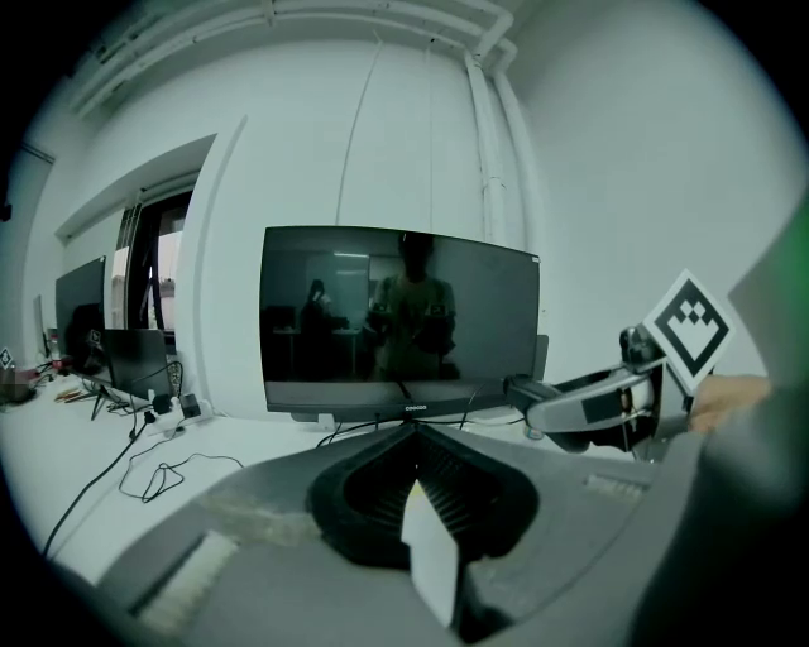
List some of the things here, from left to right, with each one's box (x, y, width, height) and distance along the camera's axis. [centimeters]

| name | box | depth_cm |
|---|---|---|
| black monitor | [259, 226, 279, 196] | 33.9 |
| white pipe | [464, 52, 44, 194] | 52.5 |
| white pipe | [493, 72, 56, 254] | 58.6 |

